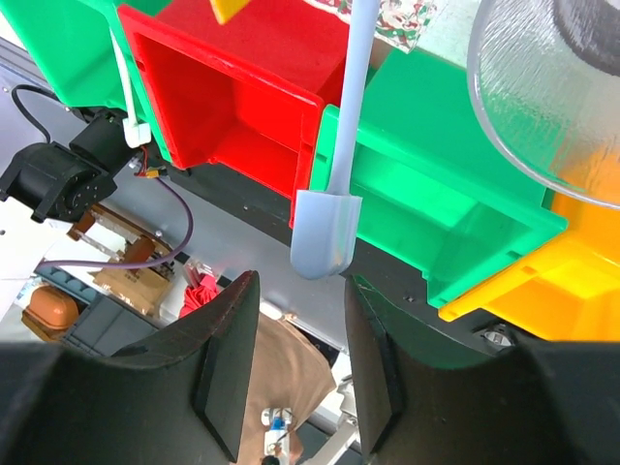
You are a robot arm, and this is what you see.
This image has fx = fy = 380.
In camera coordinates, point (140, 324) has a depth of 2.29m.
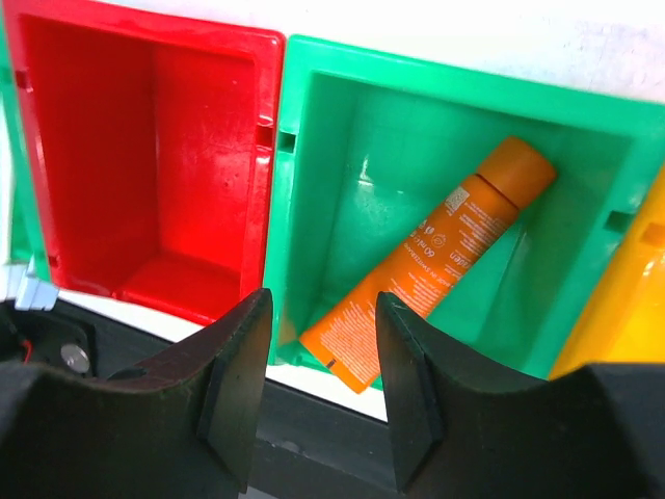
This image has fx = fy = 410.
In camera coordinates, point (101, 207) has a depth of 0.22m.
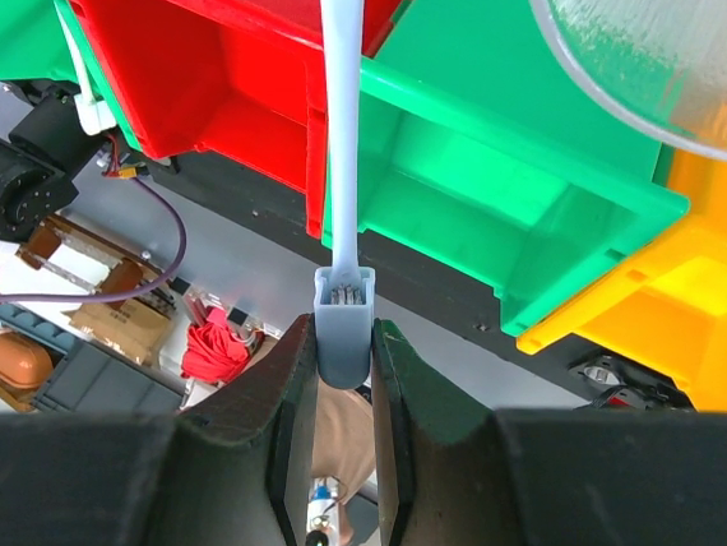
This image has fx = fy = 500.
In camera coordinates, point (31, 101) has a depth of 0.48m.
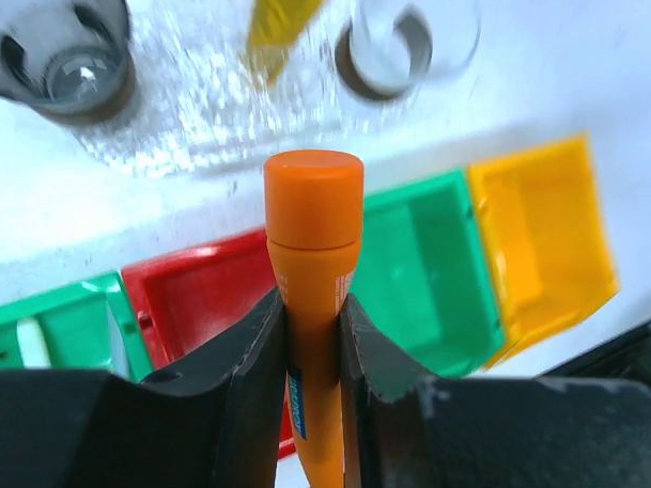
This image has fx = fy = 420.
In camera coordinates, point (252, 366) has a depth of 0.08m.
